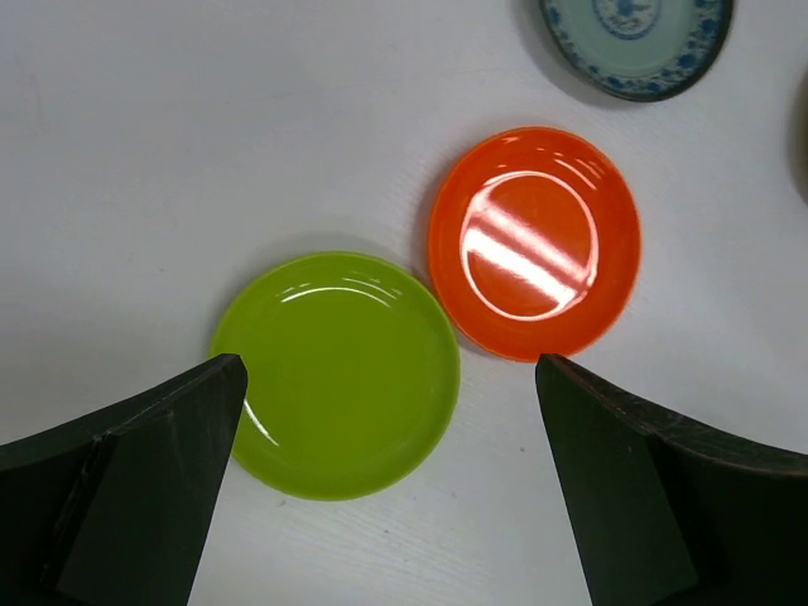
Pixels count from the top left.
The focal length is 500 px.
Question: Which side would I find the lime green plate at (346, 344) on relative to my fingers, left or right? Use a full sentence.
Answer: For alignment with the lime green plate at (346, 344), the direction of travel is left.

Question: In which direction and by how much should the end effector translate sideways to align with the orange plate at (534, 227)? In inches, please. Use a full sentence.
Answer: The lateral move that lines the hand up with the orange plate at (534, 227) is 3.6 in right.

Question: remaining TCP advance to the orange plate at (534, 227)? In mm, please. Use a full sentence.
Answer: To be level with the orange plate at (534, 227), the gripper must still advance 168 mm.

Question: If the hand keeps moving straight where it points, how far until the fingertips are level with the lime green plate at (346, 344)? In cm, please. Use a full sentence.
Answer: Depth-wise, along the approach, the lime green plate at (346, 344) lies in front of the fingers by 9.5 cm.

